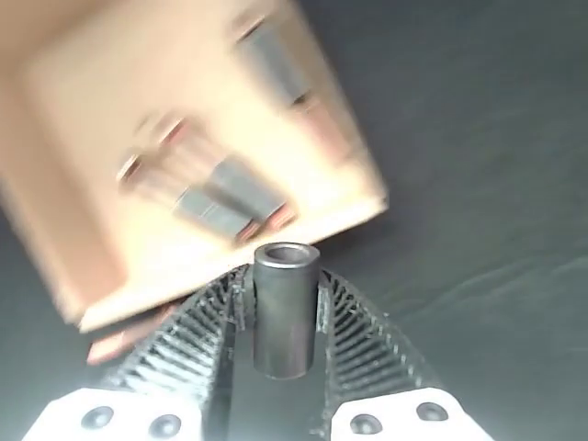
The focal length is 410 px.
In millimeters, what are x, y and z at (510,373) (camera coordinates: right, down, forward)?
(100, 74, 202)

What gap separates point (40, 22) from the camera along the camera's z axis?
21.0 centimetres

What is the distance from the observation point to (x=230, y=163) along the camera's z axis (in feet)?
0.691

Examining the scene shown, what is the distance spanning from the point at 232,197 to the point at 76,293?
0.090 metres

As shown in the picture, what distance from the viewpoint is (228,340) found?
3.95 inches

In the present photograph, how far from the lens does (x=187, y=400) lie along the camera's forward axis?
7.8cm

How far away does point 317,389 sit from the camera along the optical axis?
0.229 m

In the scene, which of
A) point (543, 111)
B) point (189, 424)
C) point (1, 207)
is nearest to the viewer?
point (189, 424)

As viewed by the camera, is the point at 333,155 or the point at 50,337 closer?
the point at 333,155

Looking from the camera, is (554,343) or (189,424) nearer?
(189,424)

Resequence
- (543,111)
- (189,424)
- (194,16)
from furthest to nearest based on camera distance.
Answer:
(194,16)
(543,111)
(189,424)

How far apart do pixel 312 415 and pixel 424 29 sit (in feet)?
0.671

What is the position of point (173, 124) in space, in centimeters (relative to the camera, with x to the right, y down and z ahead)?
(-6.8, -5.0, 21.5)

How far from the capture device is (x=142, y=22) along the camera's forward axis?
0.208 m

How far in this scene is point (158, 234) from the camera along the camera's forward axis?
0.229m

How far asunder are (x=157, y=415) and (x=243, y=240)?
0.463 feet

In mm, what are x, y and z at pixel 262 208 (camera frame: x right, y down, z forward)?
(-21, -6, 202)

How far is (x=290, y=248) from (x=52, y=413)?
7.6cm

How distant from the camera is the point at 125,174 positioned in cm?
22.7

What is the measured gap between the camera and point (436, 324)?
8.10 inches

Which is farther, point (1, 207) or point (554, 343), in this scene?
point (1, 207)

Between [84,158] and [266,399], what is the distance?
0.169 metres

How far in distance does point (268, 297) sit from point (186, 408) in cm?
4.7
